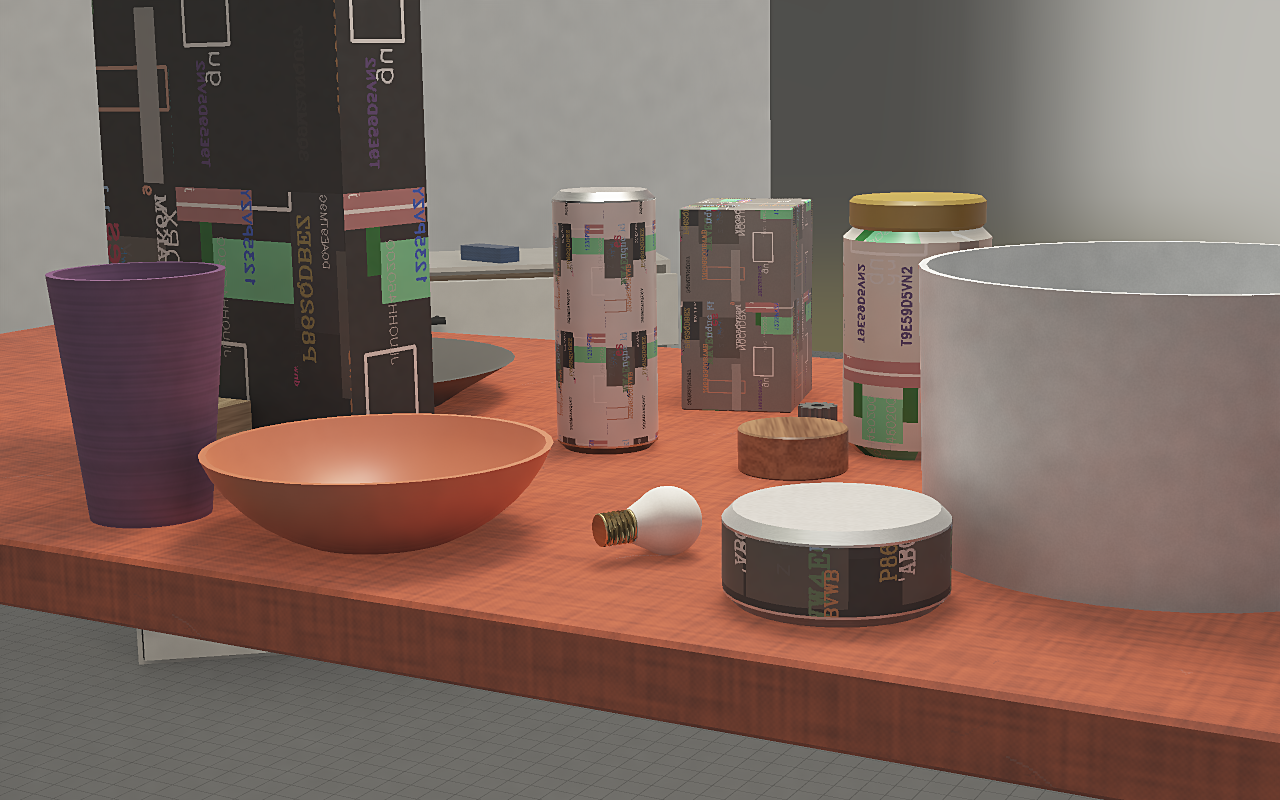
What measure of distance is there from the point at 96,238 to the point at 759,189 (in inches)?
102.96

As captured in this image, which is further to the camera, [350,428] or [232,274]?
[232,274]

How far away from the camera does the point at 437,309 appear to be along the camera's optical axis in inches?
104.80

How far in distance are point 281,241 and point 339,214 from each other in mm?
43

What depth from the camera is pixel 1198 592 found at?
2.174 feet

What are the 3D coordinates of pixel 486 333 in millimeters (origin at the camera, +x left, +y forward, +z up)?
(222, 2680, 96)

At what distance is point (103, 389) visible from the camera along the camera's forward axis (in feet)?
2.609

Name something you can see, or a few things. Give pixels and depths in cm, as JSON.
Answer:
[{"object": "can", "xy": [836, 554], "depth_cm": 64.5}, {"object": "bowl", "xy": [376, 460], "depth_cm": 85.0}]

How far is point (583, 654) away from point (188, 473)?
9.66 inches

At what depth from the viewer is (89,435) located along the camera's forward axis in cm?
80.6

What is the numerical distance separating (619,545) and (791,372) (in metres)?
0.306

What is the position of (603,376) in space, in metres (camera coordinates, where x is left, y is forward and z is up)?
(0.019, 0.940, 0.012)

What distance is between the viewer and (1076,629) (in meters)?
0.647

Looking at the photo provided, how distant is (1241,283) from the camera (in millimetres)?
820

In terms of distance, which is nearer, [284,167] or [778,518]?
[778,518]

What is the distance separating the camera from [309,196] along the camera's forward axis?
0.868 metres

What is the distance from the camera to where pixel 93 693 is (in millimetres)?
2659

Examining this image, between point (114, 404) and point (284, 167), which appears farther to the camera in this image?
point (284, 167)
